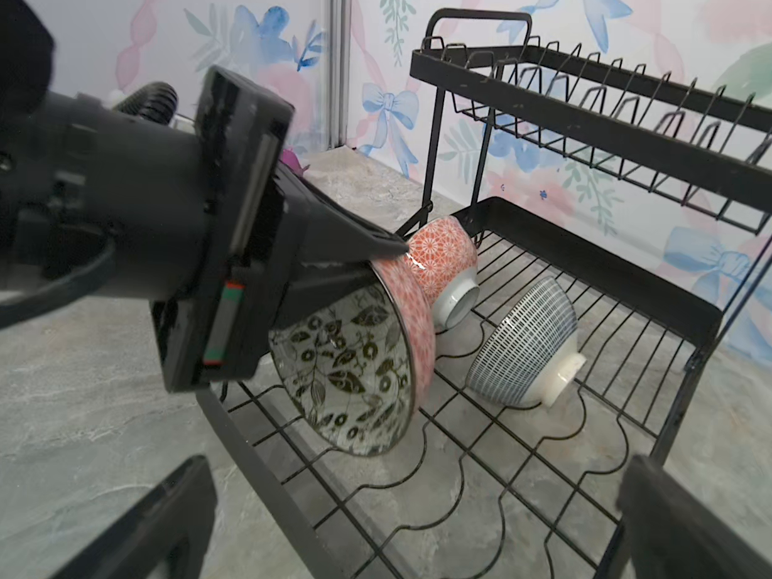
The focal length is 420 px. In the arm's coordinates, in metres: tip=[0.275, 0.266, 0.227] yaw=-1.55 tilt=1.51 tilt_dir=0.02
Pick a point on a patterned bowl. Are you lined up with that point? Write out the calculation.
Patterned bowl: at (526, 366)
Going straight down, the gripper lands: below the image
Error right in the image: about 0.088 m
Error up in the image: about 0.173 m
Image right, in the arm's axes = (cos(yaw), sin(yaw)) = (cos(-1.55), sin(-1.55)) = (0.021, -1.000)
Image up, in the arm's axes = (-sin(yaw), cos(yaw)) = (1.000, 0.021)
Move = error right * image right + error up * image up = 0.088 * (0.021, -1.000) + 0.173 * (1.000, 0.021) = (0.175, -0.084) m
New position = tip + move = (0.275, 0.266) + (0.175, -0.084) = (0.450, 0.182) m
Length of the move = sqrt(0.175^2 + (-0.084)^2) = 0.194 m
Lined up (within 0.02 m)? 0.194 >= 0.02, so no
